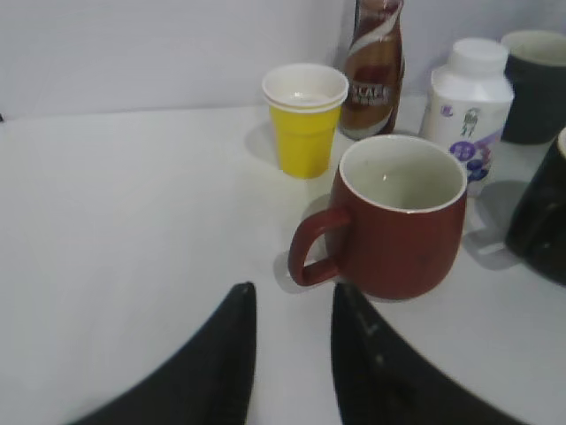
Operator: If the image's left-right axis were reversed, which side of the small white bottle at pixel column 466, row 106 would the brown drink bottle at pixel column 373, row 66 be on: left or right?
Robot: Right
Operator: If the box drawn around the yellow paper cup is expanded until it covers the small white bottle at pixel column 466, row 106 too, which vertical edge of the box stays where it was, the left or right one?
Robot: Left
